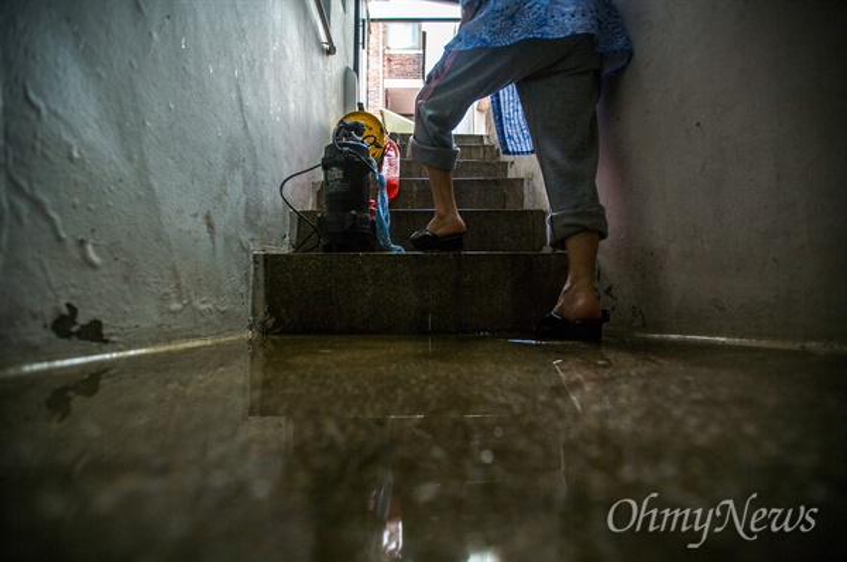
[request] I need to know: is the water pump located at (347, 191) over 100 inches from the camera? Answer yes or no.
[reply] No
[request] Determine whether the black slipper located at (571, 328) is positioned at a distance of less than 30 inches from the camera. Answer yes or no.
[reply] No
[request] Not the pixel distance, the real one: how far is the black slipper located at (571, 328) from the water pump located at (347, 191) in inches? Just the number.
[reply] 32.9
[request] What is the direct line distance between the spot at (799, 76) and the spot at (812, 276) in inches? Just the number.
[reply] 12.6
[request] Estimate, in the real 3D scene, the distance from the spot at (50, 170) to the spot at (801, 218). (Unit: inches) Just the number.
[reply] 46.4
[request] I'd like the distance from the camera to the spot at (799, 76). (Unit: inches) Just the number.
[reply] 31.4
